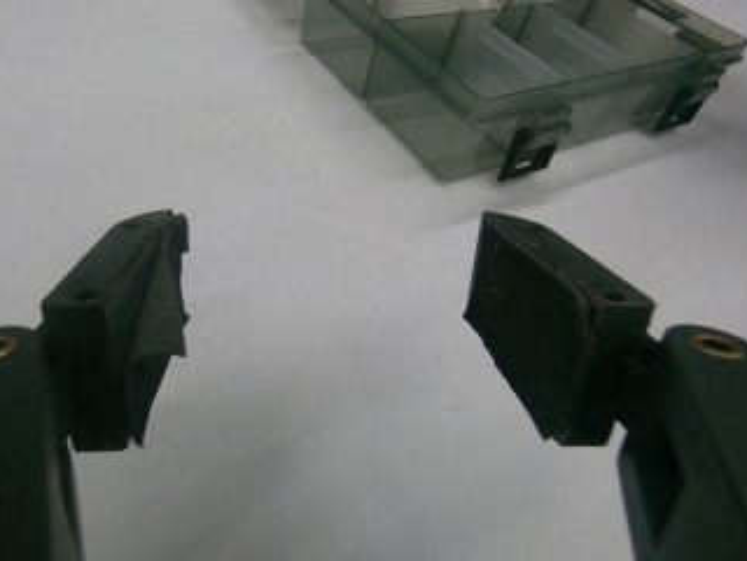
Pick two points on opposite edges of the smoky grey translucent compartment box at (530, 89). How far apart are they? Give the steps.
True span ≈ 18.2 cm
Opposite edges: (351, 89), (715, 89)
Apparent span = 715 − 351 = 364 px
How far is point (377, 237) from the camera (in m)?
0.189
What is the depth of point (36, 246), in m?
0.163
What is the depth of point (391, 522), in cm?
12.7
